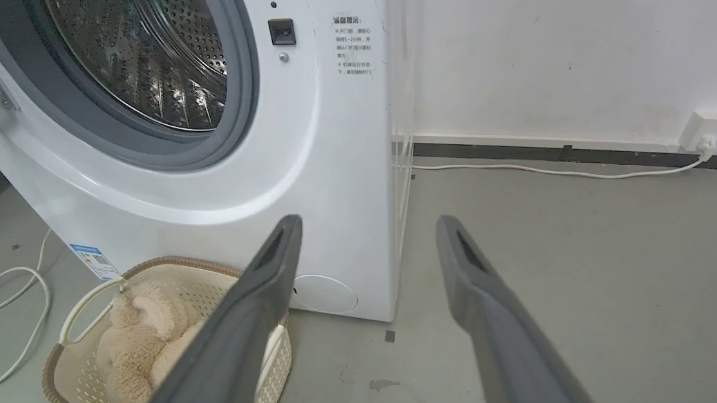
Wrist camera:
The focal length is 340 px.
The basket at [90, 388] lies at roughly 45.2 cm from the camera.
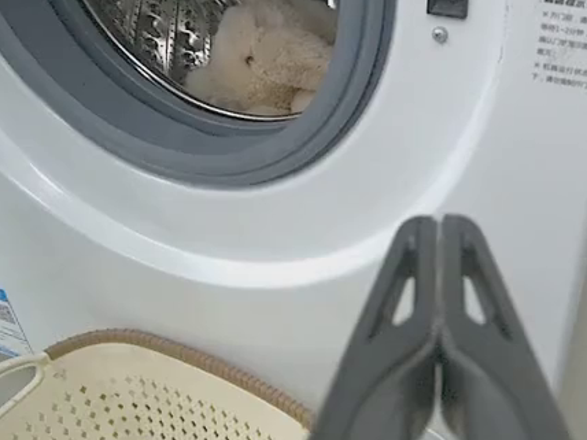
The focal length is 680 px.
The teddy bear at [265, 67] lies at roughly 62.3 cm from the camera.
